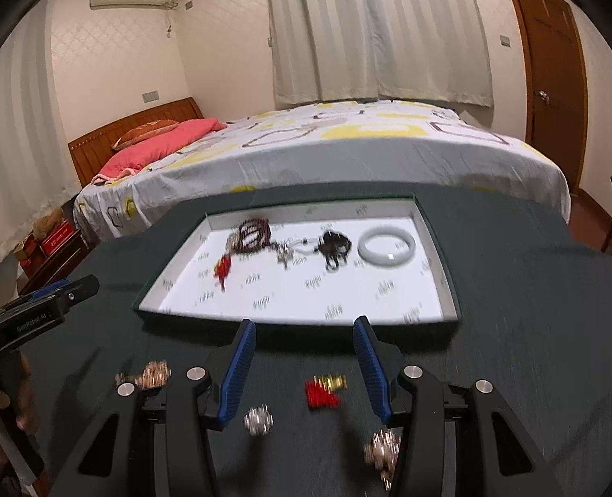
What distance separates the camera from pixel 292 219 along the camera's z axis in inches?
14.52

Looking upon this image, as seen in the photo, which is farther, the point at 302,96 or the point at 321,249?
the point at 302,96

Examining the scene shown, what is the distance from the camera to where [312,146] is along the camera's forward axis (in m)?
0.530

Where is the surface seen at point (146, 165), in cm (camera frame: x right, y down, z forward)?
(-80.9, -43.5, 103.0)

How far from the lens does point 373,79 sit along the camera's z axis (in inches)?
56.38

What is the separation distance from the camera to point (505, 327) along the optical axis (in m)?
0.169

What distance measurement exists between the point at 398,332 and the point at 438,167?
0.421m

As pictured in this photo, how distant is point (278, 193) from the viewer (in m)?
0.528

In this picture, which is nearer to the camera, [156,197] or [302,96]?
[156,197]

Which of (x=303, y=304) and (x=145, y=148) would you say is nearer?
(x=303, y=304)

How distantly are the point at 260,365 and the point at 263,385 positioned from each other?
20 mm

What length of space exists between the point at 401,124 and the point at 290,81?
142.1 cm

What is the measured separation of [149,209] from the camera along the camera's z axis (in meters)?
0.758

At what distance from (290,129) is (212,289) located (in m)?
0.719

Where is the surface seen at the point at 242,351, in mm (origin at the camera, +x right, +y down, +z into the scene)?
(-26, 41, 92)

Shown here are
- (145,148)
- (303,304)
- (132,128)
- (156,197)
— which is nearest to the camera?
(303,304)

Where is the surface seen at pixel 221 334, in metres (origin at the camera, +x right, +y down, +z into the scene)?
(-0.080, 0.080, 0.215)

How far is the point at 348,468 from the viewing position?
0.373 ft

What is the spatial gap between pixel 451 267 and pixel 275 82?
6.548ft

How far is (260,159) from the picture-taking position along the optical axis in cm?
58.1

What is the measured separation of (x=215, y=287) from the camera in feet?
0.933

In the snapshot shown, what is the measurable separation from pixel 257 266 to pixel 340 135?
0.401 m

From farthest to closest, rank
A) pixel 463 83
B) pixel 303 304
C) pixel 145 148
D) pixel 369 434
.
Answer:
pixel 463 83, pixel 145 148, pixel 303 304, pixel 369 434
